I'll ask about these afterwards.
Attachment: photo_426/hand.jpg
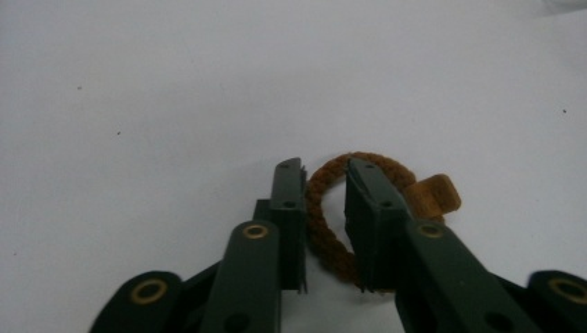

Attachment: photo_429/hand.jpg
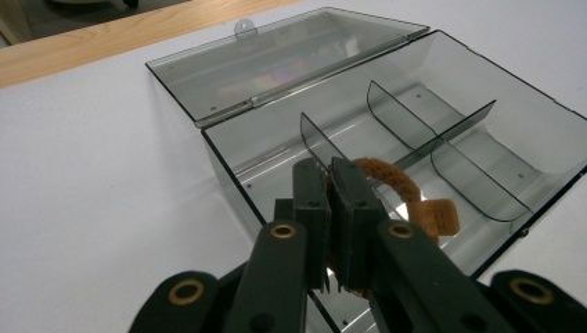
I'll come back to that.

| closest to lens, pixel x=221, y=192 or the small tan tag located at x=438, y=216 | The small tan tag located at x=438, y=216. |
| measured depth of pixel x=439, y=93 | 233 mm. |
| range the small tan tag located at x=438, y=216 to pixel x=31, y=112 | 259 mm. |
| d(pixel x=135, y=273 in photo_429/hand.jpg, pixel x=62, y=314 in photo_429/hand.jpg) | 33 mm. |
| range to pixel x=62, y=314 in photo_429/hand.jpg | 137 mm. |
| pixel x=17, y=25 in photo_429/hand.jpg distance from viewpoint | 1217 mm. |
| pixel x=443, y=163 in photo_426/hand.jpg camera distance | 133 mm. |
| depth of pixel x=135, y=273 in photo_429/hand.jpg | 148 mm. |
